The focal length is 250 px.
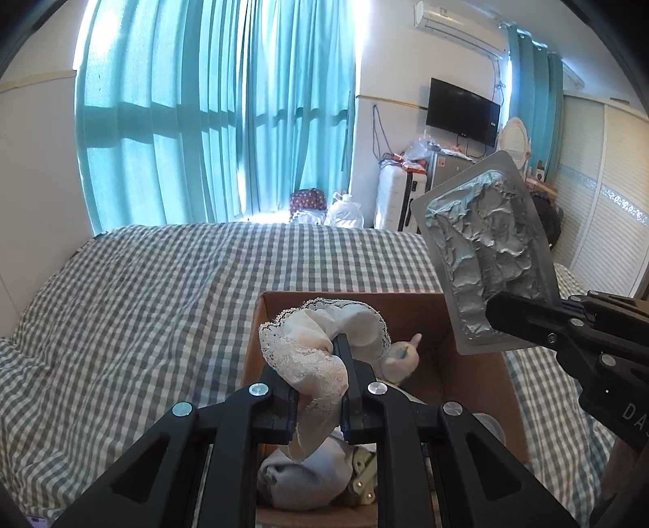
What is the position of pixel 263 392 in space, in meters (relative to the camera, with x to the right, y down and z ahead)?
(-0.017, 0.038, 0.076)

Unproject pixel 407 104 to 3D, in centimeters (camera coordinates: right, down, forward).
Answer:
(74.1, -137.9, 154.1)

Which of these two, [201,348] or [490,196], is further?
[201,348]

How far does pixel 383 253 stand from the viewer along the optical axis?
428 millimetres

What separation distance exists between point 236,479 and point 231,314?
0.297 m

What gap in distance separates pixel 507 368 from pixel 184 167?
4.351 ft

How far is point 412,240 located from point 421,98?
5.996 ft

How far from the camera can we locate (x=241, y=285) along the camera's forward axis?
14.41 inches

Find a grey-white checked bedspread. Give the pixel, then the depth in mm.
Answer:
[141, 325], 297 mm

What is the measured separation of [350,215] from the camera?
4.884 feet

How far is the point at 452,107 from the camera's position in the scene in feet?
4.711

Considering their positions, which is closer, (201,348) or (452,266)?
(452,266)

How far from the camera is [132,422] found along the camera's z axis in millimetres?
178

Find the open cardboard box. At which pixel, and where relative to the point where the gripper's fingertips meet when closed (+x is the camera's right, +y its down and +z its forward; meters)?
(481, 386), offset (0.160, 0.068, 0.052)

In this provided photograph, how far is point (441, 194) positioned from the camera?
0.113 m

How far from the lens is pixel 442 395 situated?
246 millimetres

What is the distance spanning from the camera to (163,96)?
70.1cm

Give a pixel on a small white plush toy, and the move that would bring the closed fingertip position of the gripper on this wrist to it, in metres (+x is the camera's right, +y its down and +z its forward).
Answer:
(402,358), offset (0.083, 0.040, 0.086)

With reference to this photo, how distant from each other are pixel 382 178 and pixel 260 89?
1.240 m

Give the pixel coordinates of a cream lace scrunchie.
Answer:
(324, 345)
